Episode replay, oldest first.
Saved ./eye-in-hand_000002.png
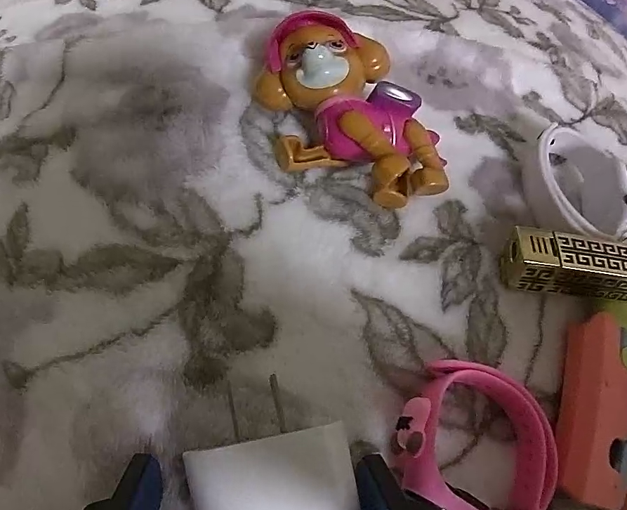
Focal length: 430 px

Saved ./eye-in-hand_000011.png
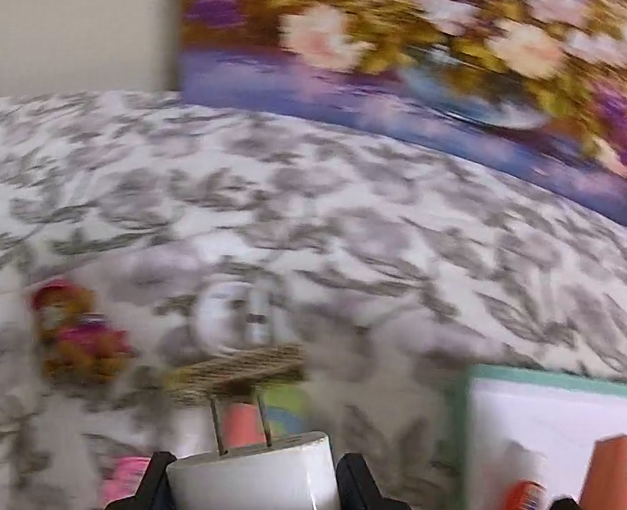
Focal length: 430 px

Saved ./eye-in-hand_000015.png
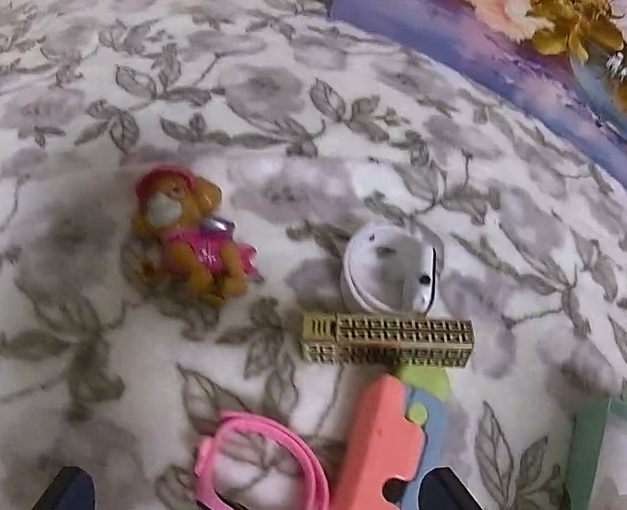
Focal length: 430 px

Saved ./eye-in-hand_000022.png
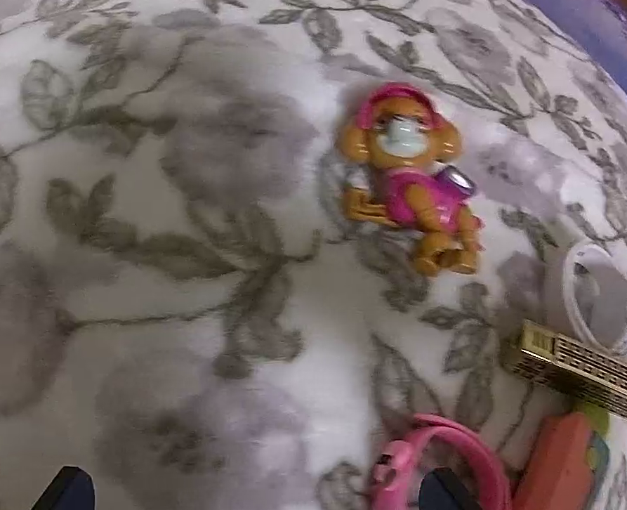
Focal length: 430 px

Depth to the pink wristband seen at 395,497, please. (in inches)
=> Close to 4.7 inches.
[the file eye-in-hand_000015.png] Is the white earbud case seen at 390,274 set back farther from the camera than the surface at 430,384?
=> yes
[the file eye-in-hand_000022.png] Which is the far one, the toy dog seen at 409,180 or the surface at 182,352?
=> Looks like the toy dog seen at 409,180.
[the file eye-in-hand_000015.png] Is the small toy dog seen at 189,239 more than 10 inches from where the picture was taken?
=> no
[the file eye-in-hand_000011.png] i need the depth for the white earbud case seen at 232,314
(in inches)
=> Maybe 11.1 inches.
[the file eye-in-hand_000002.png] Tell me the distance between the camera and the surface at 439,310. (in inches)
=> Approximately 5.6 inches.
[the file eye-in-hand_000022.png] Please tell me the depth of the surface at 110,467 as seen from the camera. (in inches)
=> That's 4.6 inches.
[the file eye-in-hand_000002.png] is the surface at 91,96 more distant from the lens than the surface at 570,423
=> yes
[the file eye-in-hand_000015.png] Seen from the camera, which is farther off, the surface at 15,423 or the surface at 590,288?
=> The surface at 590,288 is farther.
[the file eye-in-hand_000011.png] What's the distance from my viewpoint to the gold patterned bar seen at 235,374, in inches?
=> 8.8 inches.
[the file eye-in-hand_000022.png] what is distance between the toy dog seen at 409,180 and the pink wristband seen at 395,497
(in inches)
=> It comes to 4.4 inches.
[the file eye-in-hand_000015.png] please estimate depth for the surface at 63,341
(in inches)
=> Roughly 7.2 inches from the viewpoint.
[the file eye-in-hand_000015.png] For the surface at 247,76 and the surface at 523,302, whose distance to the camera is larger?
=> The surface at 247,76 is further away.
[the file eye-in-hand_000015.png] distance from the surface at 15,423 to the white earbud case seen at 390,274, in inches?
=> Looks like 8.3 inches.
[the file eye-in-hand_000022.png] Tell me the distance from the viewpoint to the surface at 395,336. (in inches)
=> I'd say 6.2 inches.
